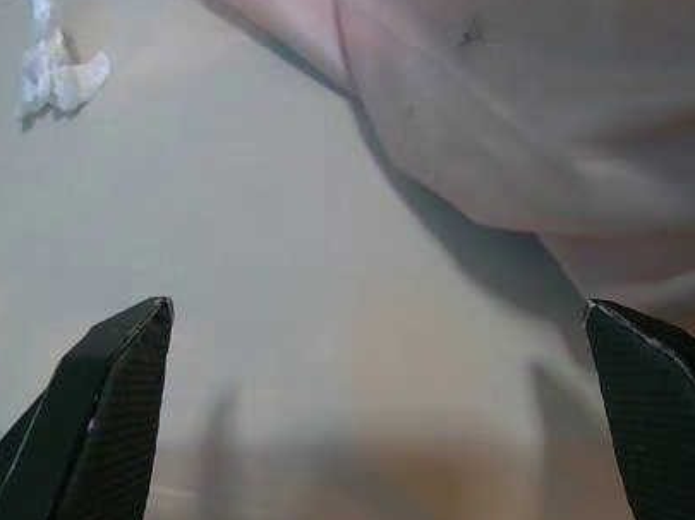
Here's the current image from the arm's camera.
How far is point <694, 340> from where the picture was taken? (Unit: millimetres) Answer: about 91 millimetres
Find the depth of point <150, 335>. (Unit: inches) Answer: about 3.8 inches
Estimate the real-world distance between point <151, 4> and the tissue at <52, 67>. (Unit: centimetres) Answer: about 5.2 centimetres
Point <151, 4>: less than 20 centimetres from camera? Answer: no
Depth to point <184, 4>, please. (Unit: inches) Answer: about 11.3 inches
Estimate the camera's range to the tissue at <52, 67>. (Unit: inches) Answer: about 11.2 inches
